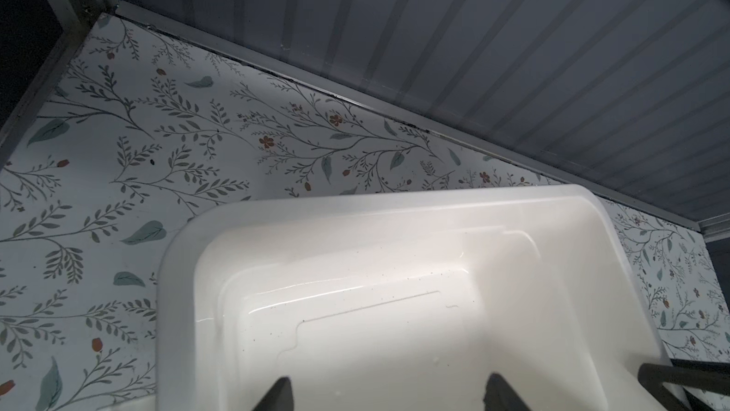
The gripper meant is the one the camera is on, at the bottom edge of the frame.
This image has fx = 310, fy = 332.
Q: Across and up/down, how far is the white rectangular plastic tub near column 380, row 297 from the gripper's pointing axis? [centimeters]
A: In the gripper frame, pointing the fingers straight at the white rectangular plastic tub near column 380, row 297 calls for a shift of 0.5 centimeters left and 13.7 centimeters down.
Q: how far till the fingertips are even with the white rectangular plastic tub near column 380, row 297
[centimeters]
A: The fingertips would draw level with the white rectangular plastic tub near column 380, row 297 after a forward move of 20.2 centimeters.
